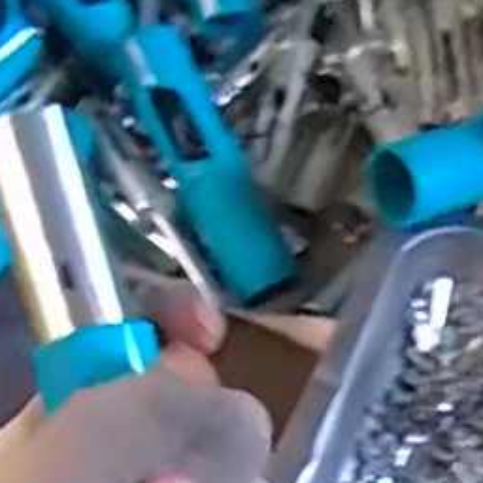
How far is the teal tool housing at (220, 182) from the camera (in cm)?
42.6
